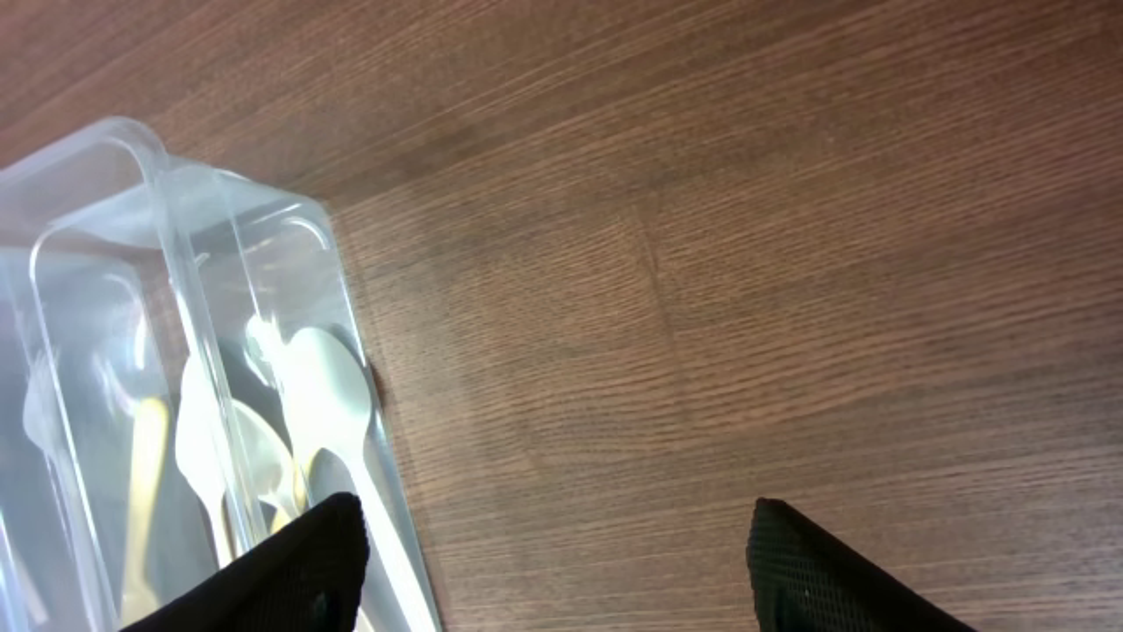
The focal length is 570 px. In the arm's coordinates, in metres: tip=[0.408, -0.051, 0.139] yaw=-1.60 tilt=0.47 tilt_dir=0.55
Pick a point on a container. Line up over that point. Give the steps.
Container: at (220, 283)
Spot straight below the gripper: (653, 385)
Offset right in the image ≈ -0.230 m
Offset up in the image ≈ 0.042 m
Image right, in the arm's axes = (cos(yaw), sin(yaw)) = (cos(-1.60), sin(-1.60)) = (-0.029, -1.000)
Image up, in the arm's axes = (-sin(yaw), cos(yaw)) = (1.000, -0.029)
Move = offset right * image right + offset up * image up = -0.230 * (-0.029, -1.000) + 0.042 * (1.000, -0.029) = (0.049, 0.229) m
Goal = tip + move = (0.408, -0.051) + (0.049, 0.229) = (0.457, 0.178) m
Length of the move = sqrt(0.049^2 + 0.229^2) = 0.234 m
Already lined up (within 0.02 m)? 0.234 >= 0.02, so no
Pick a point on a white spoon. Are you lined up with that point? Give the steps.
White spoon: at (197, 457)
Spot straight below the gripper: (653, 385)
Offset right in the image ≈ -0.229 m
Offset up in the image ≈ -0.047 m
Image right, in the arm's axes = (cos(yaw), sin(yaw)) = (cos(-1.60), sin(-1.60)) = (-0.029, -1.000)
Image up, in the arm's axes = (-sin(yaw), cos(yaw)) = (1.000, -0.029)
Move = offset right * image right + offset up * image up = -0.229 * (-0.029, -1.000) + (-0.047) * (1.000, -0.029) = (-0.040, 0.230) m
Goal = tip + move = (0.408, -0.051) + (-0.040, 0.230) = (0.368, 0.179) m
Length of the move = sqrt((-0.040)^2 + 0.230^2) = 0.233 m
Lined up (within 0.02 m)? 0.233 >= 0.02, so no
